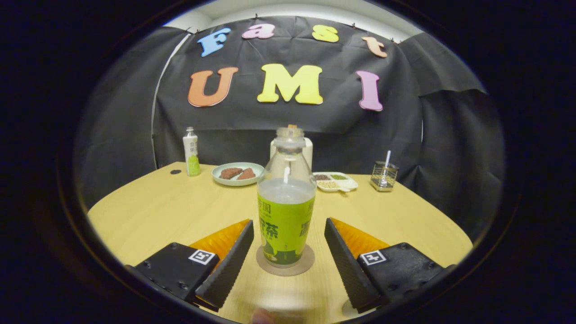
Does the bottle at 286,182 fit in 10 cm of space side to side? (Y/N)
Y.
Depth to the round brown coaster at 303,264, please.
16.4 cm from the camera.
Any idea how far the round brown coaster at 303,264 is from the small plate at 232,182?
Close to 33.2 cm.
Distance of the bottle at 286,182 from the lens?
The camera is 12.6 cm from the bottle at 286,182.
